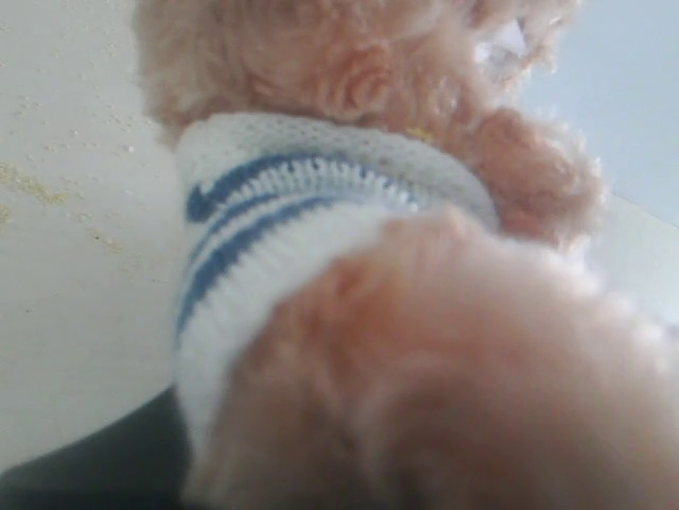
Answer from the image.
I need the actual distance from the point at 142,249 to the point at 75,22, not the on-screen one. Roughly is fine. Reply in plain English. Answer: I get 17 cm.
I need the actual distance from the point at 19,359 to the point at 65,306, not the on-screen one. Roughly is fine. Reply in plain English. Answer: I get 3 cm.
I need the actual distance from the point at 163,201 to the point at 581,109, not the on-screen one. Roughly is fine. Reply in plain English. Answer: I get 52 cm.
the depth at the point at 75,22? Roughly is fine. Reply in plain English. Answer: Maybe 36 cm.
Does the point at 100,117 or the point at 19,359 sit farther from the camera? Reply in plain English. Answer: The point at 100,117 sits farther back.
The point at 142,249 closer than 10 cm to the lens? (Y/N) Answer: N
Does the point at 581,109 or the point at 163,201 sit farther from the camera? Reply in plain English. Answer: The point at 581,109 is the more distant one.
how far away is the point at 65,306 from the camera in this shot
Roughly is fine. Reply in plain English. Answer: The camera is 26 cm from the point at 65,306.
